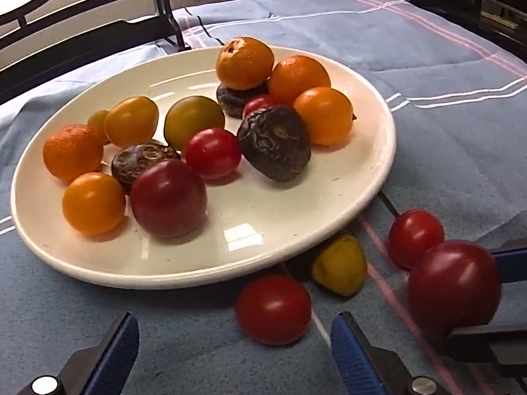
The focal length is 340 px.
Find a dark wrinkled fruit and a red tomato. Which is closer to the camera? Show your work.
Dark wrinkled fruit: at (274, 138), depth ≈ 17.7 cm
Red tomato: at (274, 309), depth ≈ 12.8 cm
Compare the depths: 12.8 < 17.7
Answer: red tomato
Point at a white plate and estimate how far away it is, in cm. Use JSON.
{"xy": [259, 223], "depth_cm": 17.8}
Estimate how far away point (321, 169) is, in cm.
19.9
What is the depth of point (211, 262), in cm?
16.3
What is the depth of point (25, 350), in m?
0.15
